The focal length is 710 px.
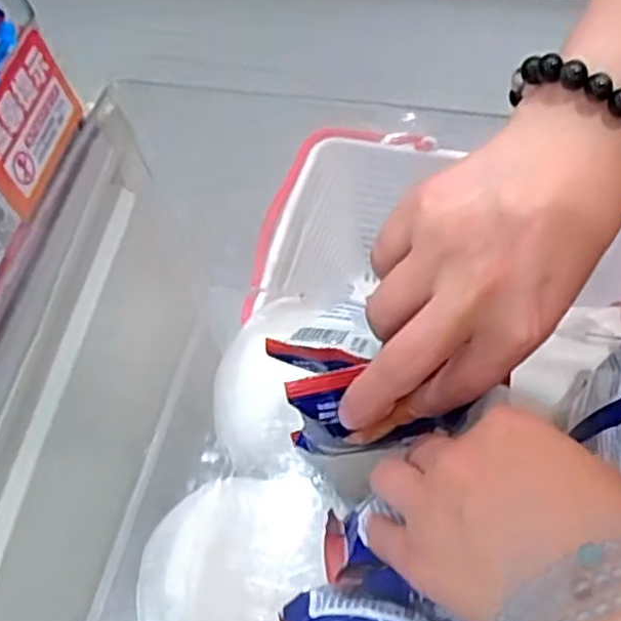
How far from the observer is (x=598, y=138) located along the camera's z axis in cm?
24.7

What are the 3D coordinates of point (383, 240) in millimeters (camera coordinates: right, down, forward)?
(29, -26, 273)

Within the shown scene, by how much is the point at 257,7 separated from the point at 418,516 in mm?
1266

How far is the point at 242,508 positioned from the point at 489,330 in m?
0.188

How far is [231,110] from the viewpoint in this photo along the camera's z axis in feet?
4.706

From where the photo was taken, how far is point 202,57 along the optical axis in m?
1.365

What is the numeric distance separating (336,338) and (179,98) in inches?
46.21

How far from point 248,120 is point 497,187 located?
1.263m

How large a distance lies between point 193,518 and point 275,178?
4.034 ft

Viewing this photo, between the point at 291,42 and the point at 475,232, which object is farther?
the point at 291,42

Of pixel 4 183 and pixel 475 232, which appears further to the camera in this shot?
pixel 4 183

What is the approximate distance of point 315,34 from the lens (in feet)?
4.463

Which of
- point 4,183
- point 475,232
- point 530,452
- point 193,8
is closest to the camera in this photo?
point 530,452

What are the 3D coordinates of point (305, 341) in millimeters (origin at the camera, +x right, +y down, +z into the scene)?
(-1, 15, 320)

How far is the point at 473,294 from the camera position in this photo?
0.241 meters

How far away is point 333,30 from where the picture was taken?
1.355 m

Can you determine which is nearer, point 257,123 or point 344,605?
point 344,605

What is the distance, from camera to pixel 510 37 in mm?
1349

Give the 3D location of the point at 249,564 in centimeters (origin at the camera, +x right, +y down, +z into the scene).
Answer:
(-3.1, 13.1, 35.4)

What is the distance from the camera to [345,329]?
12.69 inches

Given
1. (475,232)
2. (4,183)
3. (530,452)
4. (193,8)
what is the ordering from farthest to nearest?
(193,8)
(4,183)
(475,232)
(530,452)

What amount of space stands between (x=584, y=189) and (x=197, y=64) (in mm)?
1223

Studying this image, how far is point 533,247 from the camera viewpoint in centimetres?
24.2
